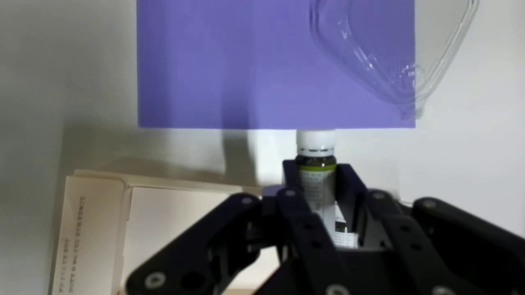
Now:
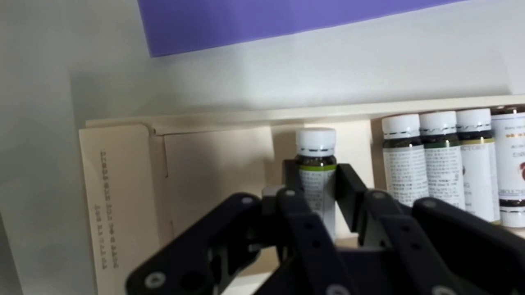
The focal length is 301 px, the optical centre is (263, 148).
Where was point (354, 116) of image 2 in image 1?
hidden
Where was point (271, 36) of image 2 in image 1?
[235, 124]
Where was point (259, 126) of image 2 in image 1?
[212, 191]
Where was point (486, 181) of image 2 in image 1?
hidden
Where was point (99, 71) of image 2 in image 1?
[92, 125]
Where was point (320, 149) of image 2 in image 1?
moved
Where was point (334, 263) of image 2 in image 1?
on the gripper
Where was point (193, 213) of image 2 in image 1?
[142, 252]
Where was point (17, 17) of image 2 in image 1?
[33, 70]
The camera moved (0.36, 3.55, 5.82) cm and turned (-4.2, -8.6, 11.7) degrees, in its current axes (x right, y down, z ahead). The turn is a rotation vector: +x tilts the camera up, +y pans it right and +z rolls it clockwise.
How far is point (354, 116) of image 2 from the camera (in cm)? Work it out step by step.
Same point in image 1: hidden, so can't triangulate
Depth ≈ 19.5 cm
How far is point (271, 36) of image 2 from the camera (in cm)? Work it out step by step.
Same point in image 1: (235, 124)
Lens distortion: small
Corrected for the turn = (235, 124) rotated by (4.2, 8.6, -11.7) degrees = (273, 103)
Parallax in y = 103 − 36 = 67 px
Pixels from centre = 103 − 148 = -45 px
Depth = (focal length × move down − pixels from centre × move ahead) ÷ parallax = (301 × 3.55 − (-45) × 5.82) ÷ 67 = (1068.55 − (-261.9)) ÷ 67 = 1330.45 ÷ 67 = 19.9 cm
